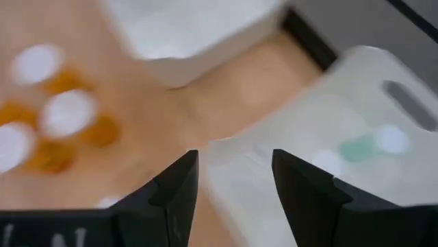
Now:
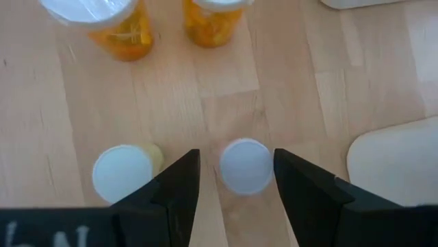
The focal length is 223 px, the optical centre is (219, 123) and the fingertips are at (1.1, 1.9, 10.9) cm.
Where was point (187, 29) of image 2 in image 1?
[89, 141]
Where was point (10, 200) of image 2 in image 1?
out of view
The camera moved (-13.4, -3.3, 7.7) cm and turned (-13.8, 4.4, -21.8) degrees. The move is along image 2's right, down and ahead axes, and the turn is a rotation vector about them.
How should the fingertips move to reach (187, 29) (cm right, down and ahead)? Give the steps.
Same point in image 1: (89, 141)
Lens distortion: small
Corrected for the turn = (89, 141) rotated by (13.8, -4.4, 21.8) degrees = (73, 30)
Parallax in x = 73 - 187 = -114 px
Pixels from centre = 73 - 219 = -146 px
Depth = (focal length · move right - pixels from centre · move ahead) / parallax = (223 · (-13.4) - (-146) · 7.7) / (-114) = (-2988.2 - (-1124.2)) / (-114) = -1864 / (-114) = 16.4 cm
Right of the camera = (x - centre x) · depth / focal length = (187 - 219) · 16.4 / 223 = -2.4 cm
Down from the camera = (y - centre y) · depth / focal length = (29 - 123) · 16.4 / 223 = -6.9 cm
From the fingertips = (right, down, depth) - fingertips = (-2.4, -6.9, 16.4) - (1.1, 1.9, 10.9) = (-3.5, -8.8, 5.5) cm
Between the fingers? no
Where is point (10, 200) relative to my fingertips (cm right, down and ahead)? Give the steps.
Same point in image 1: out of view, so can't triangulate
Depth ≈ 14.6 cm
Right of the camera ≈ -13.9 cm
Down from the camera ≈ 5.1 cm
From the fingertips = (right, down, depth) - fingertips = (-13.9, 5.1, 14.6) - (1.1, 1.9, 10.9) = (-15.0, 3.2, 3.7) cm
Between the fingers? no
